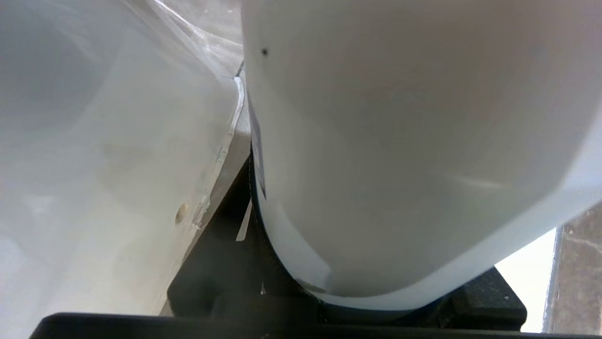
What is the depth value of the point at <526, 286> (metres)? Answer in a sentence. The point at <526, 286> has a depth from the camera of 0.257 metres.
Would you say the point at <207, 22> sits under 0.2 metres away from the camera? no
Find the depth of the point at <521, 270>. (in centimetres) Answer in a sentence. The distance from the camera to the point at <521, 270> is 26.1 centimetres.
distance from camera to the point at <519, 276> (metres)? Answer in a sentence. The depth of the point at <519, 276> is 0.259 metres.
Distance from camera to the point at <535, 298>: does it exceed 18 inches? no
